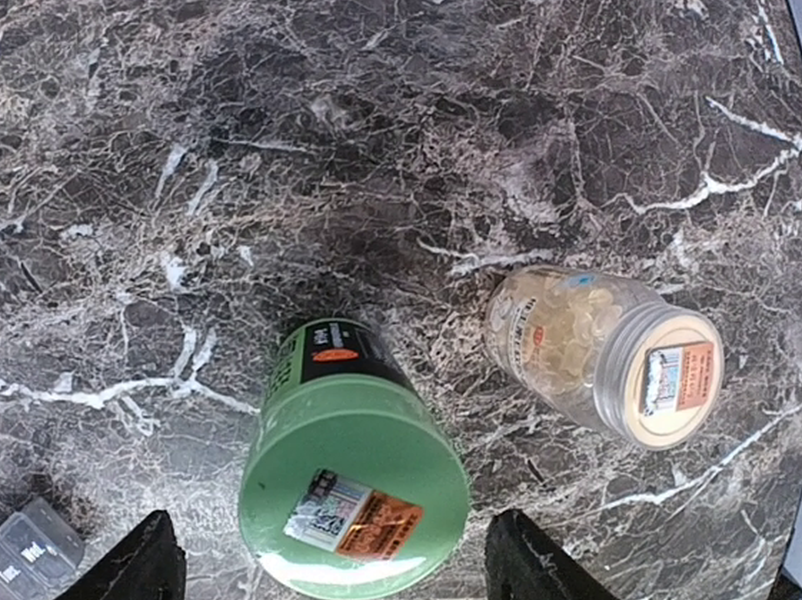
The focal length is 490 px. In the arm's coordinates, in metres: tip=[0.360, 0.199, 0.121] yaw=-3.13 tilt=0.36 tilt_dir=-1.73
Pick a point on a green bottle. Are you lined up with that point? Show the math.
Green bottle: pixel (355, 483)
Spot straight below the gripper: (335, 537)
Error right in the image ≈ 0.004 m
Error up in the image ≈ 0.013 m
Image right, in the arm's axes = (cos(yaw), sin(yaw)) = (cos(-3.13), sin(-3.13)) = (-1.000, -0.012)
Image up, in the arm's axes = (-sin(yaw), cos(yaw)) = (0.012, -1.000)
Move = error right × image right + error up × image up = 0.004 × (-1.000, -0.012) + 0.013 × (0.012, -1.000) = (-0.004, -0.013) m
New position = tip + move = (0.360, 0.199) + (-0.004, -0.013) = (0.356, 0.186) m
Distance to move = √((-0.004)² + (-0.013)²) = 0.014 m
Lined up (within 0.02 m)? 0.014 < 0.02, so yes
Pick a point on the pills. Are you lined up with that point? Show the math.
Pills: pixel (562, 322)
Spot straight below the gripper: (335, 537)
Error right in the image ≈ 0.072 m
Error up in the image ≈ 0.037 m
Image right, in the arm's axes = (cos(yaw), sin(yaw)) = (cos(-3.13), sin(-3.13)) = (-1.000, -0.012)
Image up, in the arm's axes = (-sin(yaw), cos(yaw)) = (0.012, -1.000)
Move = error right × image right + error up × image up = 0.072 × (-1.000, -0.012) + 0.037 × (0.012, -1.000) = (-0.072, -0.038) m
New position = tip + move = (0.360, 0.199) + (-0.072, -0.038) = (0.288, 0.161) m
Distance to move = √((-0.072)² + (-0.038)²) = 0.081 m
Lined up (within 0.02 m)? 0.081 ≥ 0.02, so no
